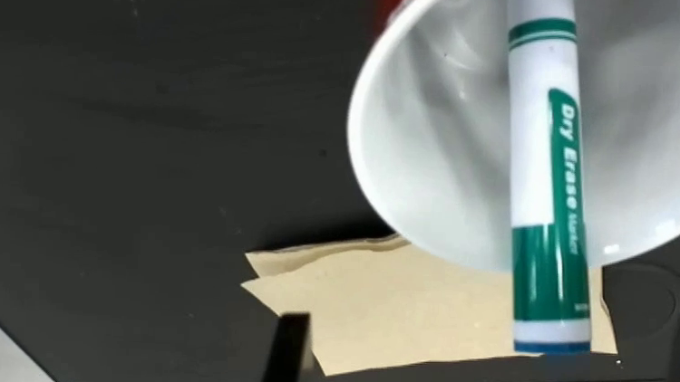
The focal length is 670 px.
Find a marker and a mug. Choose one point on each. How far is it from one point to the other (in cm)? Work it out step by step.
Marker: at (549, 251), depth ≈ 14.8 cm
Mug: at (654, 158), depth ≈ 16.8 cm
Offset in the image plane ≈ 4.0 cm
Depth offset = 16.8 - 14.8 = 2.0 cm
Straight-line distance = sqrt(offset in the image plane^2 + depth offset^2) = sqrt(4.0^2 + 2.0^2) = 4.5 cm
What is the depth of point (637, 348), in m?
0.352
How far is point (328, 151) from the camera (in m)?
0.267
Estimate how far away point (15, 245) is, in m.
0.325
